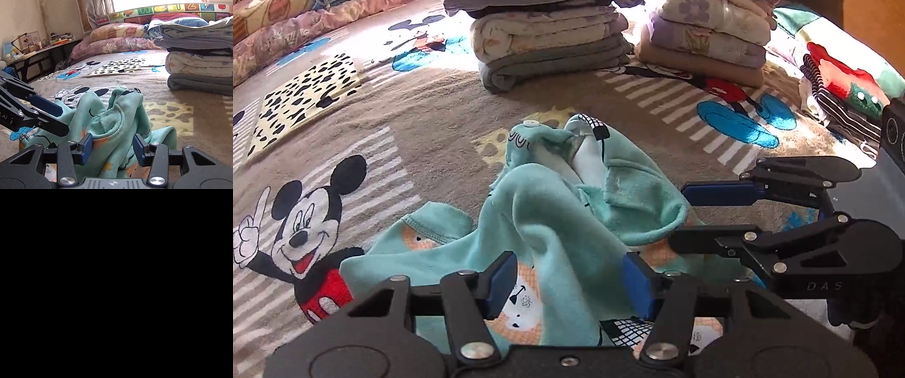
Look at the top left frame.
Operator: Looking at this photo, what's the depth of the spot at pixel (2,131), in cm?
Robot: 38.1 cm
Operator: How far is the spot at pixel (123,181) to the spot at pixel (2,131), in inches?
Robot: 19.6 in
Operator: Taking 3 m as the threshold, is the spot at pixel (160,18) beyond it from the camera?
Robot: No
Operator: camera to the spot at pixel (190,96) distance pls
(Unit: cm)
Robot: 37.1 cm
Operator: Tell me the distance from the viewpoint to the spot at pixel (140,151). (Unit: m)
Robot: 0.099 m
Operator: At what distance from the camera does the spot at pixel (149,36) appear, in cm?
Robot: 117.6 cm
